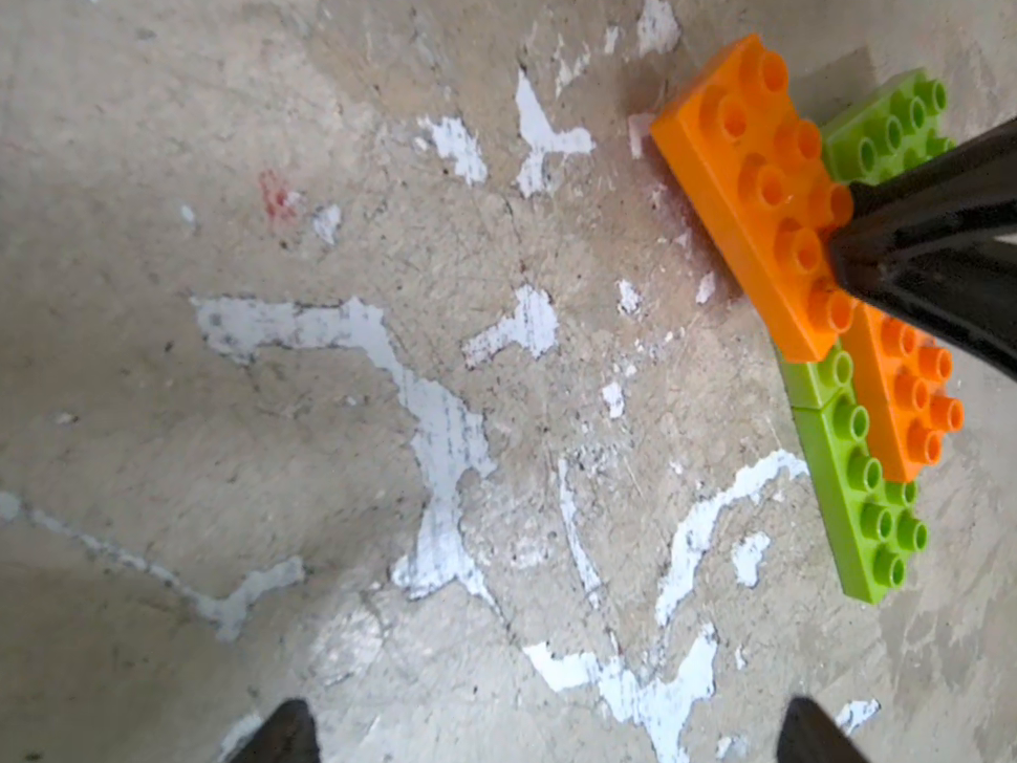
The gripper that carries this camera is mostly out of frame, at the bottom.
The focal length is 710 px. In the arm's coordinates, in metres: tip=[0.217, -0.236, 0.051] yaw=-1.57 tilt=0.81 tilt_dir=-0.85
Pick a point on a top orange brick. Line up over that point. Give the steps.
Top orange brick: at (757, 193)
Where the gripper would land: (413, 645)
Gap right in the image ≈ 0.065 m
Gap up in the image ≈ 0.081 m
Image right, in the arm's axes = (cos(yaw), sin(yaw)) = (cos(-1.57), sin(-1.57)) = (0.001, -1.000)
Image up, in the arm's axes = (-sin(yaw), cos(yaw)) = (1.000, 0.001)
Move = gap right · image right + gap up · image up = 0.065 · (0.001, -1.000) + 0.081 · (1.000, 0.001) = (0.081, -0.065) m
Target = tip + move = (0.217, -0.236) + (0.081, -0.065) = (0.298, -0.301) m
Length of the move = √(0.081² + (-0.065)²) = 0.104 m
Lined up before moving (within 0.02 m)? 0.104 ≥ 0.02, so no
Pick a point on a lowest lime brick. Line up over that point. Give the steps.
Lowest lime brick: at (865, 507)
Where the gripper would land: (413, 645)
Gap right in the image ≈ 0.131 m
Gap up in the image ≈ 0.010 m
Image right, in the arm's axes = (cos(yaw), sin(yaw)) = (cos(-1.57), sin(-1.57)) = (0.001, -1.000)
Image up, in the arm's axes = (-sin(yaw), cos(yaw)) = (1.000, 0.001)
Move = gap right · image right + gap up · image up = 0.131 · (0.001, -1.000) + 0.010 · (1.000, 0.001) = (0.010, -0.131) m
Target = tip + move = (0.217, -0.236) + (0.010, -0.131) = (0.227, -0.367) m
Length of the move = √(0.010² + (-0.131)²) = 0.131 m
Lined up before moving (within 0.02 m)? 0.131 ≥ 0.02, so no
